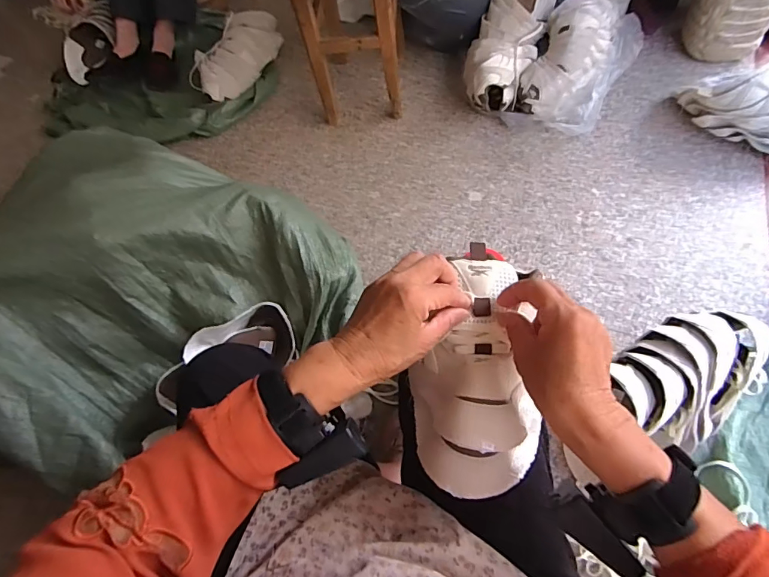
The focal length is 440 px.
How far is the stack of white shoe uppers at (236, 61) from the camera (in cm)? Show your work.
Edge pixels: (273, 15), (201, 91)
True size ~ 31.3 cm
Apparent size = sqrt((273 - 201)**2 + (91 - 15)**2) = 105 px
Depth = focal length * true size / apparent size = 440 * 31.3 / 105 = 131.2 cm
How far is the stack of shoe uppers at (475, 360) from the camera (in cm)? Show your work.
Edge pixels: (472, 243), (503, 494)
True size ~ 23.2 cm
Apparent size = sqrt((503 - 472)**2 + (494 - 243)**2) = 253 px
Depth = focal length * true size / apparent size = 440 * 23.2 / 253 = 40.3 cm
